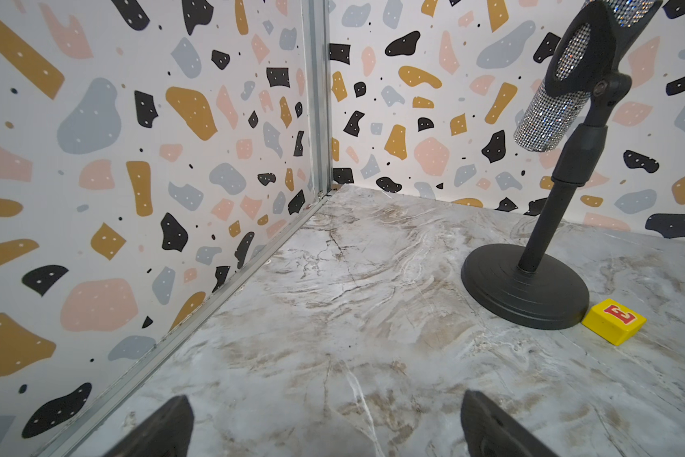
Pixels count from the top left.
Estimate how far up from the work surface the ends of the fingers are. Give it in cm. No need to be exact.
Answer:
11
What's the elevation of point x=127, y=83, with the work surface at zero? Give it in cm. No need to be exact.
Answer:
19
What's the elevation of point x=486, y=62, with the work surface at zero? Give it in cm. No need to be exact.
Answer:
18
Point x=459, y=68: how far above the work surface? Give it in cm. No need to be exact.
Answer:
17
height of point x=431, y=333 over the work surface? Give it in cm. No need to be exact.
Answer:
0
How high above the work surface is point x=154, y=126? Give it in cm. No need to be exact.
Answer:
15
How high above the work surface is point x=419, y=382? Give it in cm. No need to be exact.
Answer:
0
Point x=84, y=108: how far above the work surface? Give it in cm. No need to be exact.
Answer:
18
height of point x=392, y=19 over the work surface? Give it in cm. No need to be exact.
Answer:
23
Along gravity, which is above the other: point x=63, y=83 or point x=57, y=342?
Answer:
point x=63, y=83
